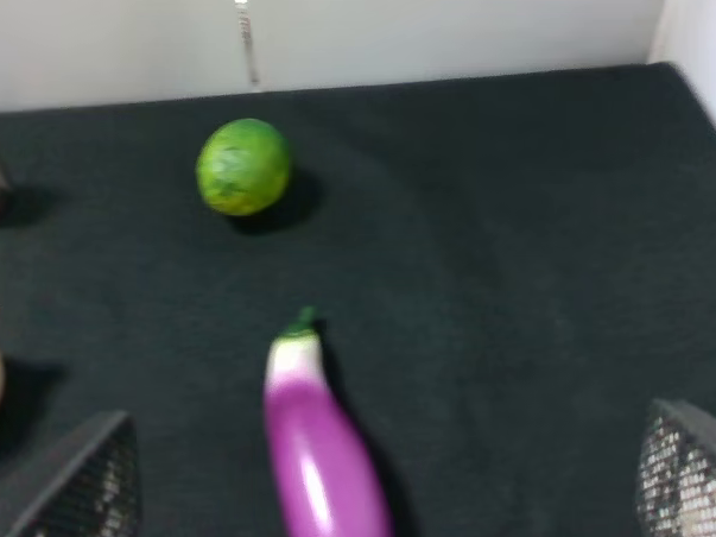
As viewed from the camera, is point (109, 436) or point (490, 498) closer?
point (109, 436)

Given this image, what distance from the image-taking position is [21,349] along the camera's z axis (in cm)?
47.4

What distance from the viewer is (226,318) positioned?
1.608 ft

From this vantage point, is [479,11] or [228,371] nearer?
[228,371]

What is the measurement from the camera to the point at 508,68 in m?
0.77

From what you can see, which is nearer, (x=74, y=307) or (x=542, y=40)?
(x=74, y=307)

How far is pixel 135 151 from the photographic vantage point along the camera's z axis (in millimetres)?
619

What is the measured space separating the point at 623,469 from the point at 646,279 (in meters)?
0.16

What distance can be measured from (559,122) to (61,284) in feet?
1.41

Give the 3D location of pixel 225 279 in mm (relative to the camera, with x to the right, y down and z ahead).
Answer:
(-95, 8, 515)

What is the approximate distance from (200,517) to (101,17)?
491 millimetres

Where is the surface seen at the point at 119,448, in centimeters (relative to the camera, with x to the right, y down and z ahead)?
(-3.3, 2.5, 10.2)

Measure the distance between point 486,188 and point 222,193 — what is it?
0.21 metres

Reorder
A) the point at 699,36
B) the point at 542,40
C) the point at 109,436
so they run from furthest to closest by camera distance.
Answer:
1. the point at 542,40
2. the point at 699,36
3. the point at 109,436

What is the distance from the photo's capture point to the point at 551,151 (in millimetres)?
613

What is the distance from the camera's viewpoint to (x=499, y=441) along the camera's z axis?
42.1cm

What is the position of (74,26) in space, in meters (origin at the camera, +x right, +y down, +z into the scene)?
(-0.263, -0.224, 0.683)

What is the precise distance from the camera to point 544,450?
417mm

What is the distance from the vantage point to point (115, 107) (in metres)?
0.66

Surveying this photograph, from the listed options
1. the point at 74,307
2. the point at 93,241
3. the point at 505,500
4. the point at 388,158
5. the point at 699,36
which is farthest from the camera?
the point at 699,36

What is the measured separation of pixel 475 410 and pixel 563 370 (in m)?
0.07

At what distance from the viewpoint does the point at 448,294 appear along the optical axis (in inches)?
19.76

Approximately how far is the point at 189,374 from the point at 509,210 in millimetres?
272
